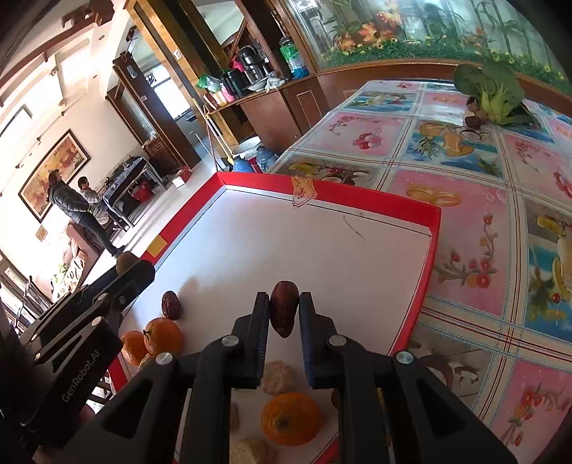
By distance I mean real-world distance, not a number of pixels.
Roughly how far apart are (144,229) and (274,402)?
2.97 meters

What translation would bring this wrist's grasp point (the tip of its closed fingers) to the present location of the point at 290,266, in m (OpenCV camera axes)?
(0.004, -0.018, 0.038)

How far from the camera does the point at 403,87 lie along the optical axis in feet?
1.11

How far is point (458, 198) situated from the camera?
0.469 feet

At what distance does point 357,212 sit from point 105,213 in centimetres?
365.5

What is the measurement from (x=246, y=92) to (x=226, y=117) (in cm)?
47.8

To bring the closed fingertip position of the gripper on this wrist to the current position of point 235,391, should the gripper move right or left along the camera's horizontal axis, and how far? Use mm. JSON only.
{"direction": "left", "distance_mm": 33}

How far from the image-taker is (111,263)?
2.34 metres

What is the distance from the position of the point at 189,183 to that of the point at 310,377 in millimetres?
3071

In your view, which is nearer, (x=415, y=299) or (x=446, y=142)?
(x=415, y=299)

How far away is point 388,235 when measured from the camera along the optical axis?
0.15 m

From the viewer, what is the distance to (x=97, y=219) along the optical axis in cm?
241.9

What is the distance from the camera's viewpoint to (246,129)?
1.82m

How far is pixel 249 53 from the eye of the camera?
45.17 inches

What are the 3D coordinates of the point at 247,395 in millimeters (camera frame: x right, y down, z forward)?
(-22, 97, 113)

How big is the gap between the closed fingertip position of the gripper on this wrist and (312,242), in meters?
0.06

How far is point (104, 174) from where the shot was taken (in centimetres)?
316.8

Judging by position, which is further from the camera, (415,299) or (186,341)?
(186,341)

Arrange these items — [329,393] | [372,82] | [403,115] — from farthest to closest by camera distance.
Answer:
1. [372,82]
2. [403,115]
3. [329,393]

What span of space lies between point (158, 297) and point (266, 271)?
126 millimetres

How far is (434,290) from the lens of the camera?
4.47 inches

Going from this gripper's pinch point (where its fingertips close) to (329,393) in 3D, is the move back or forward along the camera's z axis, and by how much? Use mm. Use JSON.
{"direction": "back", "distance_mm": 30}

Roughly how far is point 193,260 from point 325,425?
190 millimetres

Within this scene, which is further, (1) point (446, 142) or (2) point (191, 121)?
(2) point (191, 121)

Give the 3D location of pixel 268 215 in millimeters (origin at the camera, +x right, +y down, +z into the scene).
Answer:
(-14, -25, 211)

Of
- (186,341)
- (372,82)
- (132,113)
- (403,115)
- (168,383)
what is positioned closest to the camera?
(168,383)

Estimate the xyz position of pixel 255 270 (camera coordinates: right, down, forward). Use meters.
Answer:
(-0.023, 0.023, 0.177)
